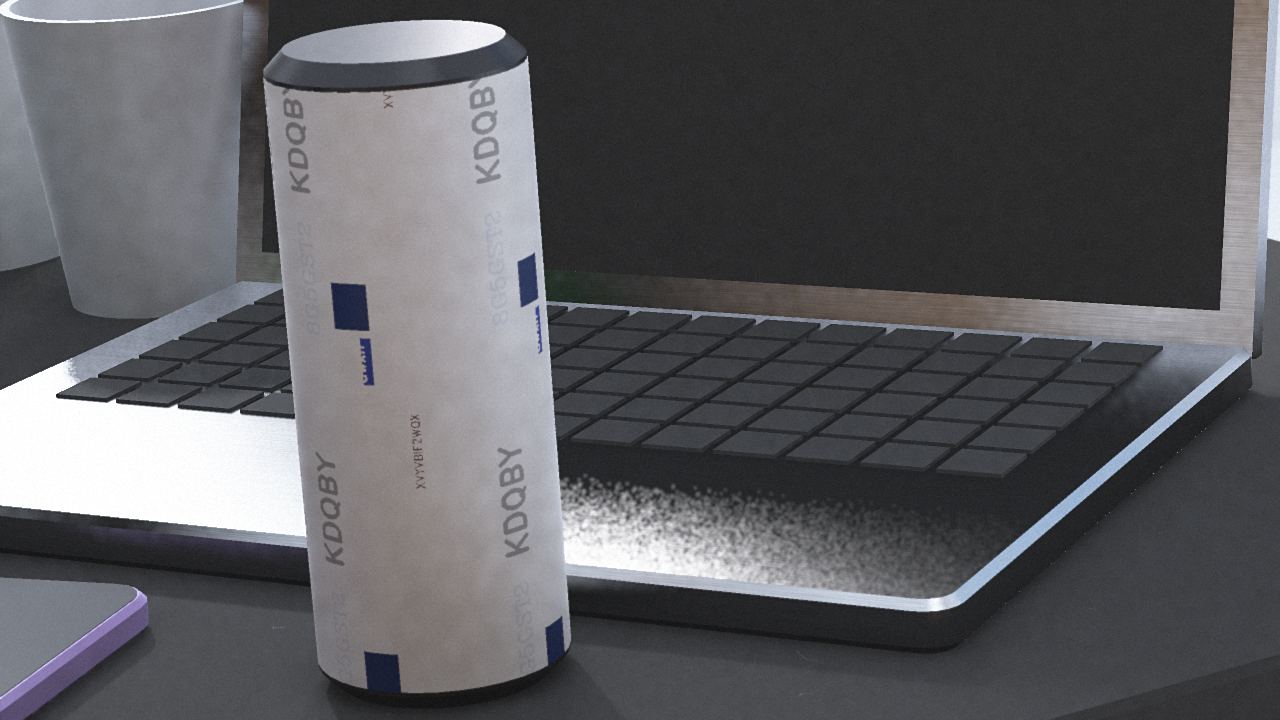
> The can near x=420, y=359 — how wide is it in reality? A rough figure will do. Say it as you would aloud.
Two inches
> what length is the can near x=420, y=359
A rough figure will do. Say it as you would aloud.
Five inches
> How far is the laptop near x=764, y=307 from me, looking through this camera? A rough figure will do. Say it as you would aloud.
Thirty-nine inches
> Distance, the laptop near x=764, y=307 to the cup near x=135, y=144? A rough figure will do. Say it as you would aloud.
Eight inches
